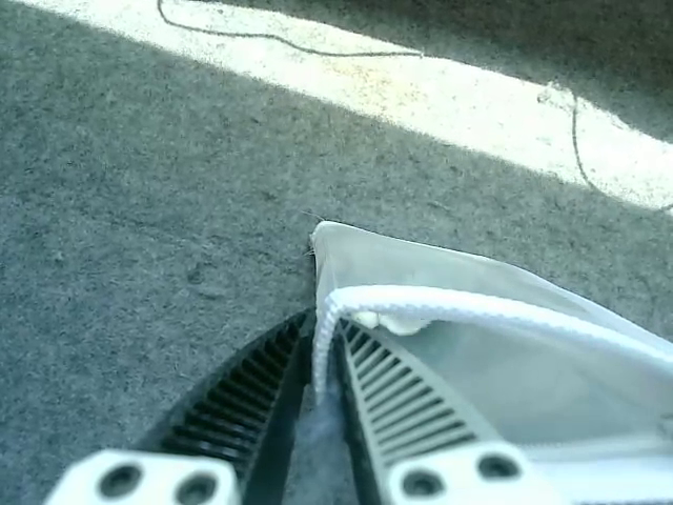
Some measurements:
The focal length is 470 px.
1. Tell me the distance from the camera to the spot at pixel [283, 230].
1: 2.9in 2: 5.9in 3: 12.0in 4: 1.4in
3
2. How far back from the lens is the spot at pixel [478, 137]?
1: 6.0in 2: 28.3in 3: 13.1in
3
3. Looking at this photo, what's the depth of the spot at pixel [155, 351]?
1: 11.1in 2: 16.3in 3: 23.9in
1
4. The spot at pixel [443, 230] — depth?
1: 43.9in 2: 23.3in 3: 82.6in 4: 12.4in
4
